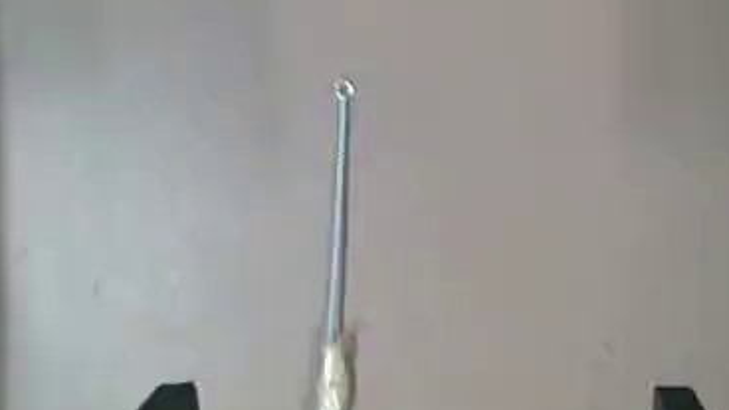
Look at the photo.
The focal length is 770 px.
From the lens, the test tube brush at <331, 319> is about 12.7 in away.
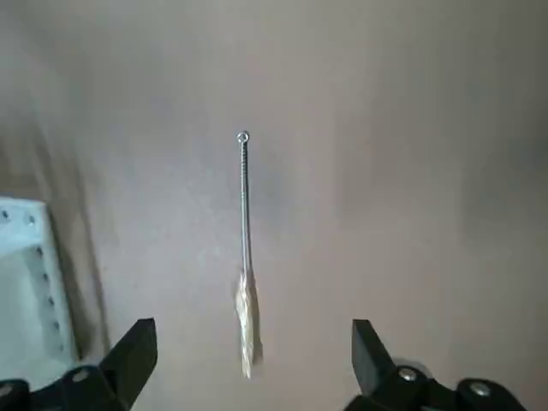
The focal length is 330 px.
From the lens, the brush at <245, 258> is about 9.9 in away.
